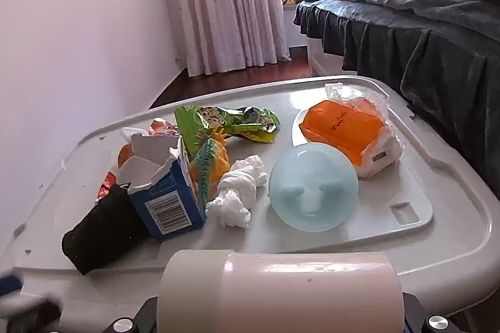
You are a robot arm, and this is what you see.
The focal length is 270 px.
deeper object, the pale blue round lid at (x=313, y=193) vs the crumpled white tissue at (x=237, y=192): crumpled white tissue
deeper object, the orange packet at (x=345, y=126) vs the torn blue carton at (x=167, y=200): orange packet
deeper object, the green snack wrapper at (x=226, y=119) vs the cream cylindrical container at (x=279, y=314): green snack wrapper
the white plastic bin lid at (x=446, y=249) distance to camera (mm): 182
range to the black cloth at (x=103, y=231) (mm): 190
